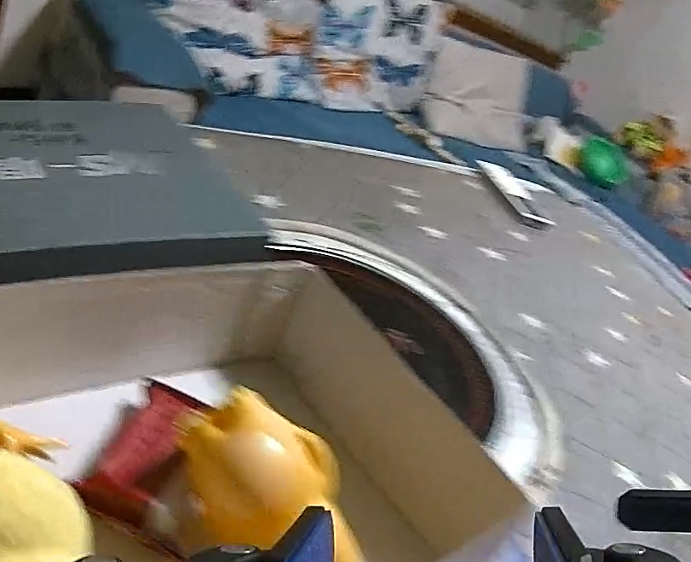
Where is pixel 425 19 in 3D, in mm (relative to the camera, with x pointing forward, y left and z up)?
(2255, -273, 997)

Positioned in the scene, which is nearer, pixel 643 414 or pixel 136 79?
pixel 643 414

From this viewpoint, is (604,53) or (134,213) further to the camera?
(604,53)

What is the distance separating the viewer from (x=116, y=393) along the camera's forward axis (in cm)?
30.3

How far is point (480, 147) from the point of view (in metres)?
2.47

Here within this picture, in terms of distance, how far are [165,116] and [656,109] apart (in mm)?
3059

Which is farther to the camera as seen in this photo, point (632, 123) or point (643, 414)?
point (632, 123)

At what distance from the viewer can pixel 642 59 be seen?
2.93 m

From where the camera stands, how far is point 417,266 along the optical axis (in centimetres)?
55.8

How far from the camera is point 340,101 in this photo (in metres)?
2.12

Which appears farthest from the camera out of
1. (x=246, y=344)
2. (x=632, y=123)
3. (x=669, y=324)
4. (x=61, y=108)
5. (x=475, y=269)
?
(x=632, y=123)

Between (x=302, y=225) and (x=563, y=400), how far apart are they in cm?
25.7

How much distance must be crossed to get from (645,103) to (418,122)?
54.14 inches

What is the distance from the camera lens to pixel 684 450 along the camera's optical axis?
18.65 inches

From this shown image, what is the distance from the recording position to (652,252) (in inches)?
85.95

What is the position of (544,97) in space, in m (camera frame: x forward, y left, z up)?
(2.890, -0.932, 0.909)

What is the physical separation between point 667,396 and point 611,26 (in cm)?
313.0

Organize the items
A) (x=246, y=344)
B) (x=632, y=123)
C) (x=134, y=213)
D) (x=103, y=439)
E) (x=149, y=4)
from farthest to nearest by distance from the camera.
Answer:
(x=632, y=123) > (x=149, y=4) > (x=246, y=344) > (x=134, y=213) > (x=103, y=439)

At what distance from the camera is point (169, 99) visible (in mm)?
1263

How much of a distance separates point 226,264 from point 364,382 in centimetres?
9.8

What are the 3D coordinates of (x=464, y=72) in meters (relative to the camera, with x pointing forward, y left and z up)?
(2.466, -0.460, 0.856)

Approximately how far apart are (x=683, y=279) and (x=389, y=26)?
1401 millimetres

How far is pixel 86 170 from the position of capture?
0.34m
